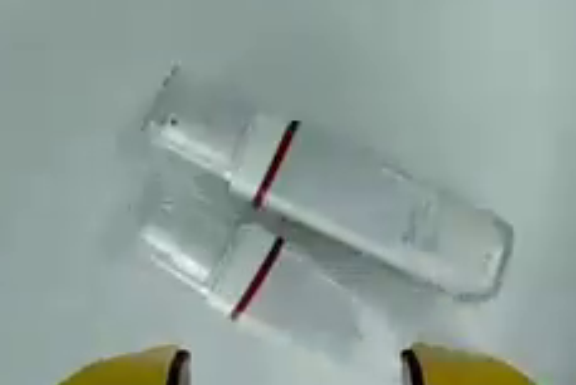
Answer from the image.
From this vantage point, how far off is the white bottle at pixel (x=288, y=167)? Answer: Maybe 15.6 centimeters.
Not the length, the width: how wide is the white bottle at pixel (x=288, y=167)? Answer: I'd put it at 2.9 centimeters.
